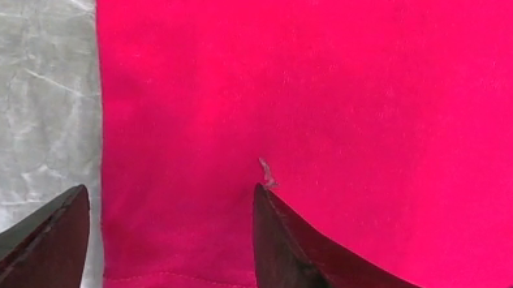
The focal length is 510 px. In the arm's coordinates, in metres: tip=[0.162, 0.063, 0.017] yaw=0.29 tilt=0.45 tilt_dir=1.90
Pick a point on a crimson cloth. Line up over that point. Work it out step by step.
Crimson cloth: pixel (348, 8)
Spot straight below the gripper: (169, 182)
Gap right in the picture ≈ 0.048 m
Gap up in the picture ≈ 0.053 m
Picture right, in the arm's axes = (cos(yaw), sin(yaw)) = (cos(0.29), sin(0.29)) = (0.958, 0.286)
Picture up, in the arm's axes = (-sin(yaw), cos(yaw)) = (-0.286, 0.958)
Move = gap right × picture right + gap up × picture up = 0.048 × (0.958, 0.286) + 0.053 × (-0.286, 0.958) = (0.031, 0.065) m
Target = tip + move = (0.162, 0.063) + (0.031, 0.065) = (0.193, 0.128) m
Distance to move = √(0.031² + 0.065²) = 0.072 m
Lined up already (within 0.02 m)? 0.072 ≥ 0.02, so no
